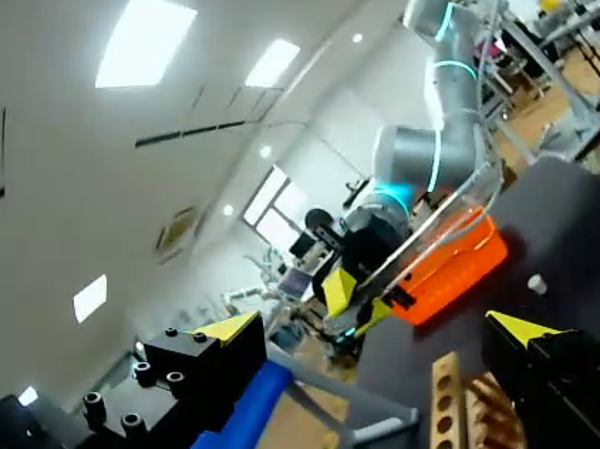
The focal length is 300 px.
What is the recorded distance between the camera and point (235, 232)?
22.298 feet

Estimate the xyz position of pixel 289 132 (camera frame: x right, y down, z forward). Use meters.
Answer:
(-0.232, -1.632, 5.281)

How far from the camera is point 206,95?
8.540ft

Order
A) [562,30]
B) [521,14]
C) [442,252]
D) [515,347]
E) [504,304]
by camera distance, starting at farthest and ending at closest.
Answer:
[521,14], [562,30], [442,252], [504,304], [515,347]

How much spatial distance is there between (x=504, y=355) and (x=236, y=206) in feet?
20.296

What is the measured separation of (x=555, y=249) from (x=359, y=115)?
514.0 centimetres

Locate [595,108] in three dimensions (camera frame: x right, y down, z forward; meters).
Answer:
(2.136, -0.869, 1.305)

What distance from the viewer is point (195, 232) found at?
5044 mm

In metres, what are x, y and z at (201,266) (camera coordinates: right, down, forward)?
(-1.942, 0.810, 5.625)

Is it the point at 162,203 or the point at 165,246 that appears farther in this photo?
the point at 165,246

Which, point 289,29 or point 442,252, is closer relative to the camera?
point 442,252

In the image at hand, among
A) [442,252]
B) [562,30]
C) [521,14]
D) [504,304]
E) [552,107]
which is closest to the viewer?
[504,304]

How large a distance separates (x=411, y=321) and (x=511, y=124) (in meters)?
4.070

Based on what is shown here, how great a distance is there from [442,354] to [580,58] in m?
4.499

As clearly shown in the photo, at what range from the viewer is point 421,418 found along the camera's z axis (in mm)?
372

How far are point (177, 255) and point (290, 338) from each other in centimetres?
234.4

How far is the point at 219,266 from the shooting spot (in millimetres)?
5883

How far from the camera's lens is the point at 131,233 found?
3.185 m

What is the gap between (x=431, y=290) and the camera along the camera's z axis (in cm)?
54.3

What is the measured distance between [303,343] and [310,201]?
277.1 centimetres

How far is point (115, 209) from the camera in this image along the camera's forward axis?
259.8 centimetres

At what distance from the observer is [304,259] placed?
6.306 metres

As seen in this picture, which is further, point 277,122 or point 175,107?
point 277,122
